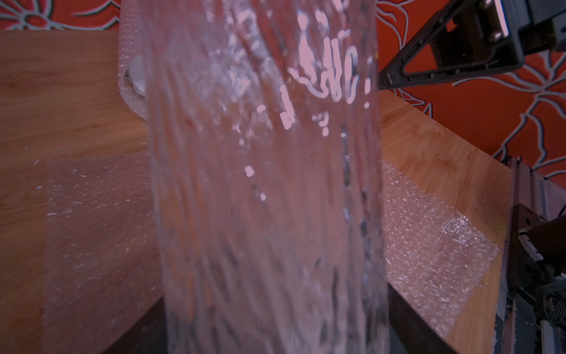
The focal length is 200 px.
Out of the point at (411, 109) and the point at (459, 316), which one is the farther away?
The point at (411, 109).

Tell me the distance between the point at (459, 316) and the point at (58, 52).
Around 62.9 centimeters.

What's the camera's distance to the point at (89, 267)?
Around 15.4 centimeters.

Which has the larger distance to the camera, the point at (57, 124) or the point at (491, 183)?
The point at (491, 183).

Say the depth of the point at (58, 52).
Around 30.8 centimeters.

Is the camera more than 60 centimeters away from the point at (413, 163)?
Nope.

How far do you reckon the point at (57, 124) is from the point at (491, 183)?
Around 68.3 centimeters.

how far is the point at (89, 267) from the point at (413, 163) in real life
Around 44.3 centimeters.

